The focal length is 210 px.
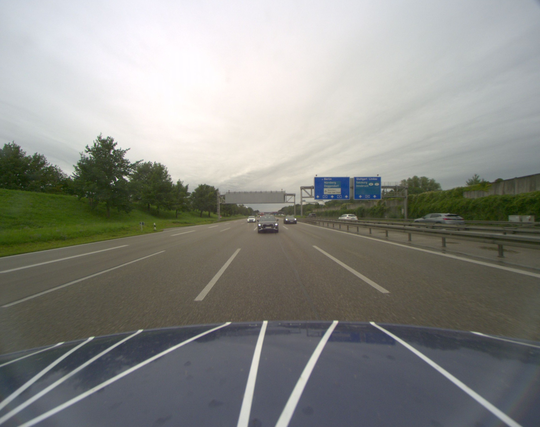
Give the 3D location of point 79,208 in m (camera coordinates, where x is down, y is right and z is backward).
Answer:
(-0.81, -29.49, -31.62)

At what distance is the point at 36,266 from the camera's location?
25.8 ft

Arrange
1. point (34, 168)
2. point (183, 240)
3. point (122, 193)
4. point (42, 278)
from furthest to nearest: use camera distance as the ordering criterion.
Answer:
point (34, 168) > point (122, 193) > point (183, 240) > point (42, 278)

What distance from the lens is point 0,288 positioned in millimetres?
5256

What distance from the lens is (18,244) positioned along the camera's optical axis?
13.2 m

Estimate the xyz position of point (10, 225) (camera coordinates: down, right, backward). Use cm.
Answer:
(103, -2309, -1798)

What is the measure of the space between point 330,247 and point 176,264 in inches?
267

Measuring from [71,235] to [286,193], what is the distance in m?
52.5

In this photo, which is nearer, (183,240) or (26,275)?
(26,275)

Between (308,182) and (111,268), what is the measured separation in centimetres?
4886

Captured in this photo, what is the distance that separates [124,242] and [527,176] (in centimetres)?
4359

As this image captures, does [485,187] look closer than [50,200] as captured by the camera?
No

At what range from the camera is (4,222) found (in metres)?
18.4

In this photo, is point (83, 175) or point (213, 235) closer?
point (213, 235)

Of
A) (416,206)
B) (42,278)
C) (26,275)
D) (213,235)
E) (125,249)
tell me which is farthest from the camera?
(416,206)

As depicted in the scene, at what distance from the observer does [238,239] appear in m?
14.8

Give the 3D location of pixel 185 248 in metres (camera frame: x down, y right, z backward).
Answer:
(1.88, -4.60, -11.10)

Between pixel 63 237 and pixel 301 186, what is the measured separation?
4486cm

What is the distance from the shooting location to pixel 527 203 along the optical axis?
82.5ft

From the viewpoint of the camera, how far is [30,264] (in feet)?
27.3

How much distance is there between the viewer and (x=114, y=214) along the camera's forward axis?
3573 cm

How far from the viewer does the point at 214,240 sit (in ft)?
46.0

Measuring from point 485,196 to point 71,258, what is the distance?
47839 millimetres
